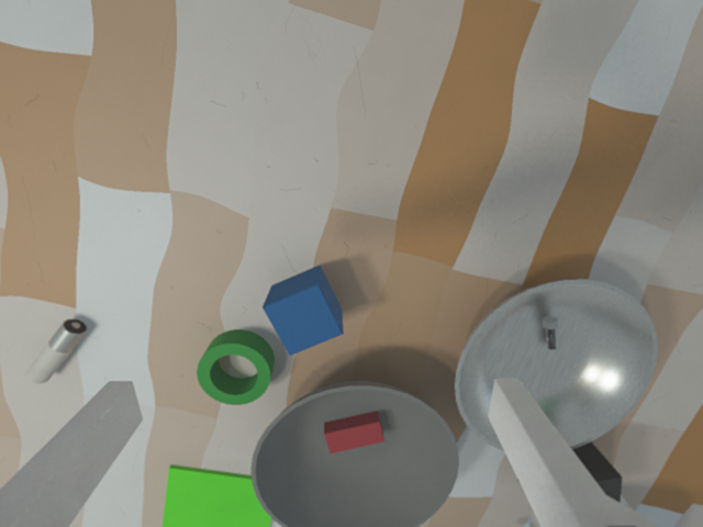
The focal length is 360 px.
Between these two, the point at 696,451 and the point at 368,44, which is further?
the point at 696,451

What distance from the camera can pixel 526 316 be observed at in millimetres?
257

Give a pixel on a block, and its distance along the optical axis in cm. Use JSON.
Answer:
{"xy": [304, 311], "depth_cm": 21.1}

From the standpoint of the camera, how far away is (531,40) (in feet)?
0.674

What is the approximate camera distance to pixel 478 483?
311 mm

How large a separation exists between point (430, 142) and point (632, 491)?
1.192 ft

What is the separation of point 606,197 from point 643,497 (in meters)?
0.291

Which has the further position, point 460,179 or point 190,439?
point 190,439

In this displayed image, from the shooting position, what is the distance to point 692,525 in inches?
13.50

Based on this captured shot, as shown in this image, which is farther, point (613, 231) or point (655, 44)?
point (613, 231)

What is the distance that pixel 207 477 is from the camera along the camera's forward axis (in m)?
0.288

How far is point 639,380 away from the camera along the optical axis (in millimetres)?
247

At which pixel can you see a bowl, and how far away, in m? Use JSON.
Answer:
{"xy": [569, 374], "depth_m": 0.274}

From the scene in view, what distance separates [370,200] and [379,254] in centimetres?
3.7

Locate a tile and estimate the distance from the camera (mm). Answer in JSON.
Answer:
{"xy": [211, 500], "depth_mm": 296}

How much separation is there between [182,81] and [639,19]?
0.863 feet

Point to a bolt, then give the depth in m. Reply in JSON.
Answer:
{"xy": [550, 332], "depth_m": 0.254}

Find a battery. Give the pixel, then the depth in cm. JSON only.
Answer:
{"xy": [56, 350], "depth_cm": 23.5}

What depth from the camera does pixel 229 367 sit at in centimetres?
26.2

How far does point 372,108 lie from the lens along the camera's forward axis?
0.696ft

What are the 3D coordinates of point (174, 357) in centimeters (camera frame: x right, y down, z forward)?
(-12.7, 6.7, 25.7)

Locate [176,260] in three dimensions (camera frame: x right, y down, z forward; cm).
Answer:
(-11.5, -0.2, 23.5)
